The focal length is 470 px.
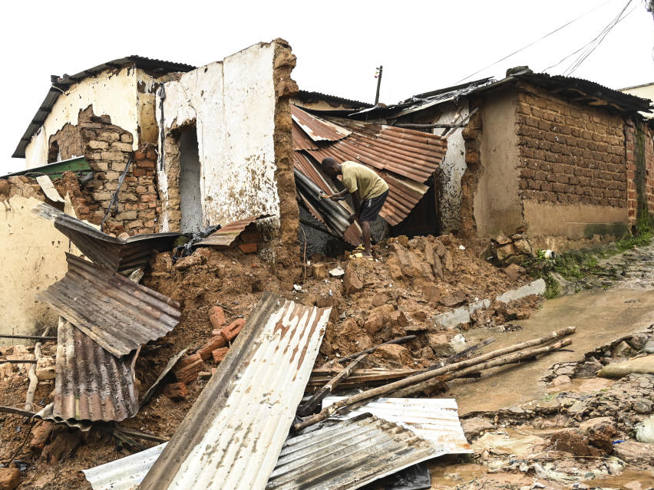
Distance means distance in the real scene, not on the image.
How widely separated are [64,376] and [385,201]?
438 cm

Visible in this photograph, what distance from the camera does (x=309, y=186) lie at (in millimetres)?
5936

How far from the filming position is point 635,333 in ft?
13.8

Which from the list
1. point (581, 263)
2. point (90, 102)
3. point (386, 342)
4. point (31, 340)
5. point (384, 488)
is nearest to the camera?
point (384, 488)

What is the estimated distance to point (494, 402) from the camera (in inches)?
139

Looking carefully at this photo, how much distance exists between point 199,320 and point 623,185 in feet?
25.7

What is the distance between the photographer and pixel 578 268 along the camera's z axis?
6.95 metres

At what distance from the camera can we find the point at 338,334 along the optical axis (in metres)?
4.39

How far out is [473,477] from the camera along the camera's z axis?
249 cm

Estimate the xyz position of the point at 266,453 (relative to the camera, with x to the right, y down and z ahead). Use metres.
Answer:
(-0.35, 1.23, 2.78)

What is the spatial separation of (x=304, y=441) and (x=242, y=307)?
73.3 inches

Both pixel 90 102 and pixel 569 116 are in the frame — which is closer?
pixel 569 116

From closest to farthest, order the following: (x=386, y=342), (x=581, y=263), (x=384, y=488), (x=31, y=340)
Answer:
(x=384, y=488)
(x=386, y=342)
(x=31, y=340)
(x=581, y=263)

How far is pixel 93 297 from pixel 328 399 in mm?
2564

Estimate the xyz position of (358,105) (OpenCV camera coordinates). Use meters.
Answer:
(0.71, -3.10, 10.48)

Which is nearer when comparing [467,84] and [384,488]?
[384,488]

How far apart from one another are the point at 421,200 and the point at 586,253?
107 inches

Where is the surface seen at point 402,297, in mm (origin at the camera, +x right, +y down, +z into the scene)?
(841, 580, 5241)

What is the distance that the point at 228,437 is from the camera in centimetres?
291

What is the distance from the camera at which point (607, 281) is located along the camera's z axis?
655 centimetres

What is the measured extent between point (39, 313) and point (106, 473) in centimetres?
374

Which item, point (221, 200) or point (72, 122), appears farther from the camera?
point (72, 122)

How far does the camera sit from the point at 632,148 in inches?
339
